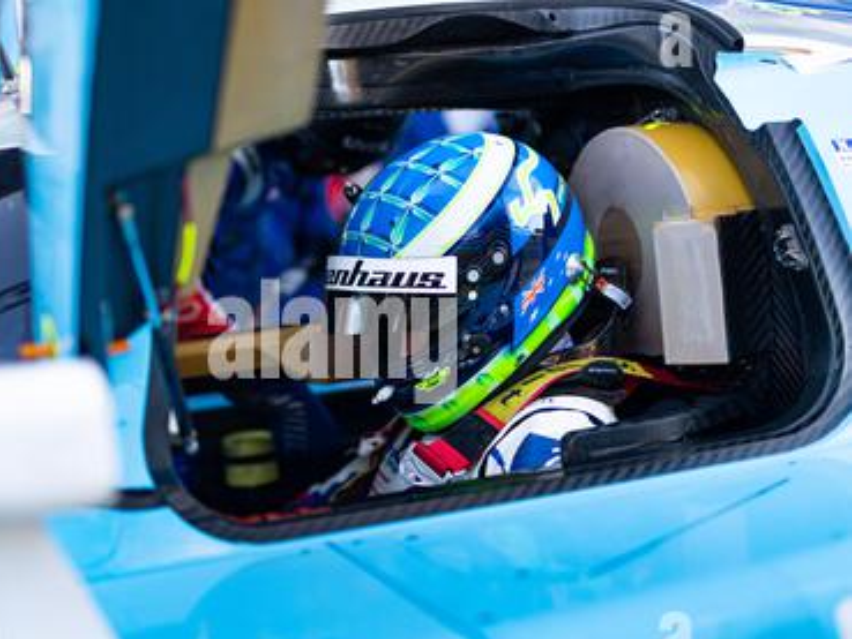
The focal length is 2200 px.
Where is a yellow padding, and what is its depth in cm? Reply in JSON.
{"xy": [700, 169], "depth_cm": 208.2}
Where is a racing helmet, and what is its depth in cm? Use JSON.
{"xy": [465, 268], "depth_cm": 209.5}
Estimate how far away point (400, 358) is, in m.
2.114
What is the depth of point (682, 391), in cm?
210.5
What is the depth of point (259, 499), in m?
2.270
